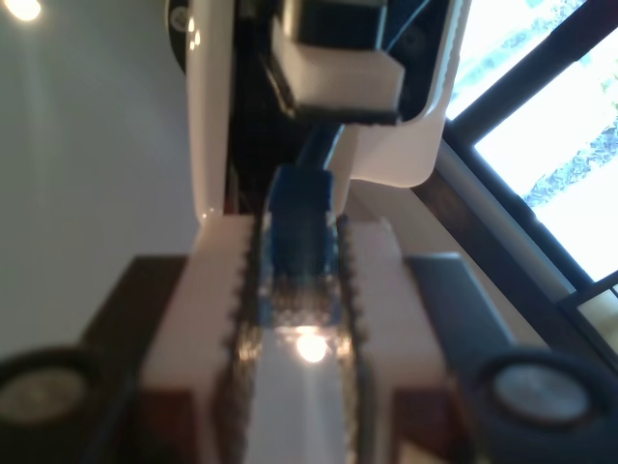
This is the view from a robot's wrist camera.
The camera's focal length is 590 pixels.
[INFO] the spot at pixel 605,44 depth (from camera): 2.42 m
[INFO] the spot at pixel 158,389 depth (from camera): 0.08 m
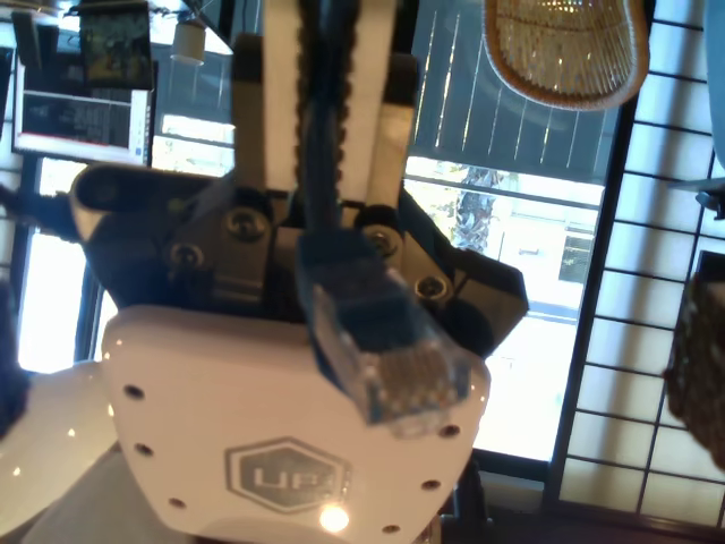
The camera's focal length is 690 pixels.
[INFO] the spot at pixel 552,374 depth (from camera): 2.63 m
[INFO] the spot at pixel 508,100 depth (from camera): 2.95 m
